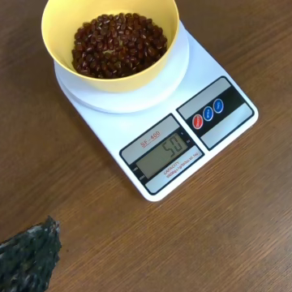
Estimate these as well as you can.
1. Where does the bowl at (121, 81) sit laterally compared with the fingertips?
53 millimetres to the left
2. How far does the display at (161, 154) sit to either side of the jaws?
24 millimetres to the left
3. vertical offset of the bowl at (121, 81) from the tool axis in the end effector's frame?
25 millimetres up
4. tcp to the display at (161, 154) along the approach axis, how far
roughly 165 millimetres
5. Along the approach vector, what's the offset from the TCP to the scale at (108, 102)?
roughly 183 millimetres
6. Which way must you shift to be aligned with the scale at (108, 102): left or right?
left
